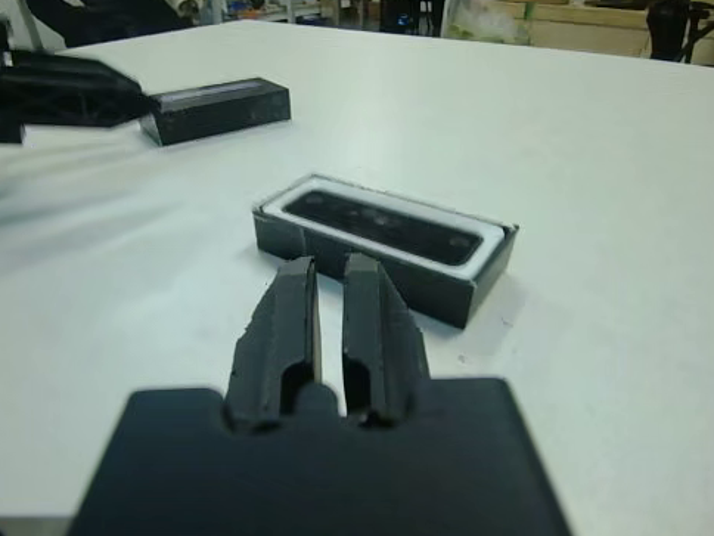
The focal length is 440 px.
What depth would a depth sensor at the camera report for pixel (193,502) in centimeters? Roughly is fine. Don't use digits.
Answer: Five centimetres
What depth would a depth sensor at the camera report for pixel (543,375) in centimeters? Roughly is fine. Don't use digits.
Answer: Fifteen centimetres
What depth would a depth sensor at the camera report for pixel (494,306) in centimeters? Roughly is fine. Don't use digits.
Answer: Eighteen centimetres
